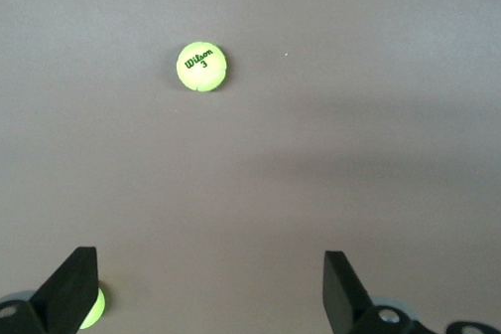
how wide the tennis ball near column 202, row 65 is, in cm?
Close to 6.6 cm.

Checking: how far is the tennis ball near column 202, row 65 from my camera right now, in cm?
Somewhere near 50.4 cm.

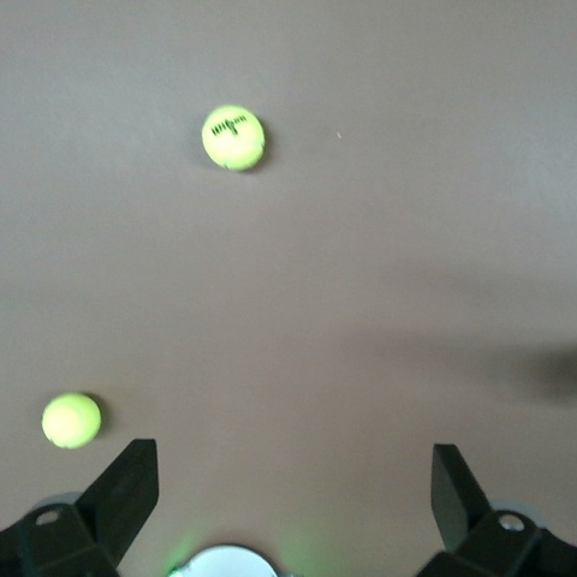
Checking: how far is the tennis ball near column 231, row 132 from my camera right now, in cm?
Somewhere near 49.9 cm.

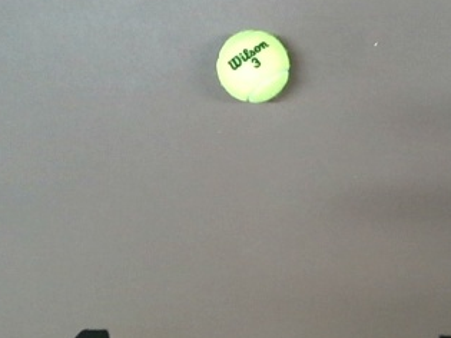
Checking: how far is the tennis ball near column 252, row 65 from my camera right now, in cm?
Somewhere near 50.1 cm.

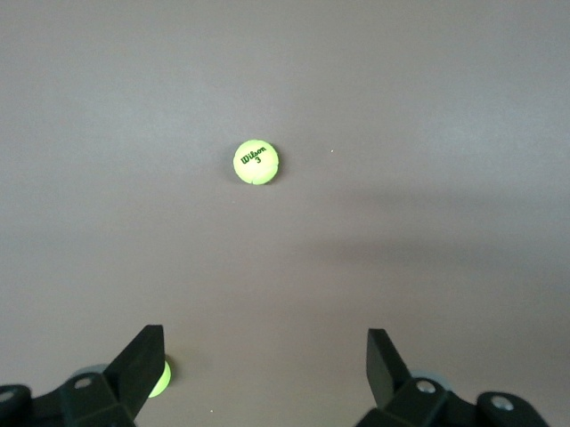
Checking: how far is the tennis ball near column 256, row 159 from my camera right now, in cm?
Somewhere near 50.3 cm.

